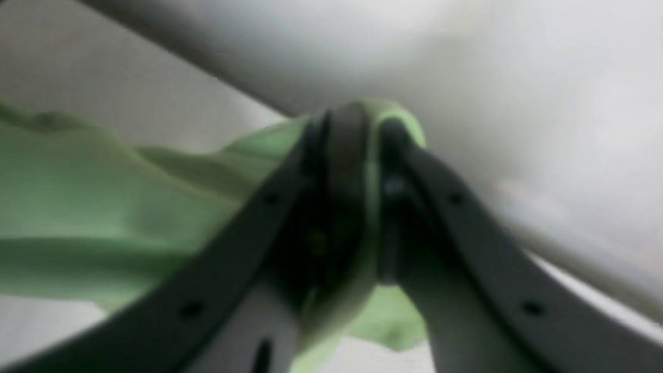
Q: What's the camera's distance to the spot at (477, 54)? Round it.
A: Roughly 48 cm from the viewpoint.
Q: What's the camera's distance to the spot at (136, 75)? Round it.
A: Roughly 60 cm from the viewpoint.
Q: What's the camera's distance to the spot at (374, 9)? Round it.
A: Roughly 51 cm from the viewpoint.
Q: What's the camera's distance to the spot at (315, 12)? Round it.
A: Roughly 56 cm from the viewpoint.
